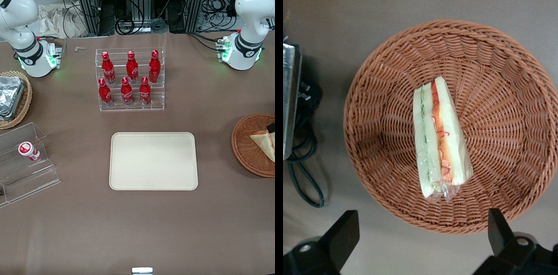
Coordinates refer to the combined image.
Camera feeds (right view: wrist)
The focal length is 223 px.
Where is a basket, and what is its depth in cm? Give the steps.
Pixel: (519, 114)
Opposite edges: (352, 163), (555, 89)
Size in the image = √((555 − 352)² + (163 − 89)²) = 216 px
True size ≈ 29.1 cm
Depth = focal length × true size ÷ size in the image = 223 × 29.1 ÷ 216 = 30.0 cm
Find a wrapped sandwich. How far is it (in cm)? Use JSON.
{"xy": [439, 146], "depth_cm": 25.2}
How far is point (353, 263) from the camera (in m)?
0.460
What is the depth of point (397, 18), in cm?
31.1
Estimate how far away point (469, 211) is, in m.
0.349
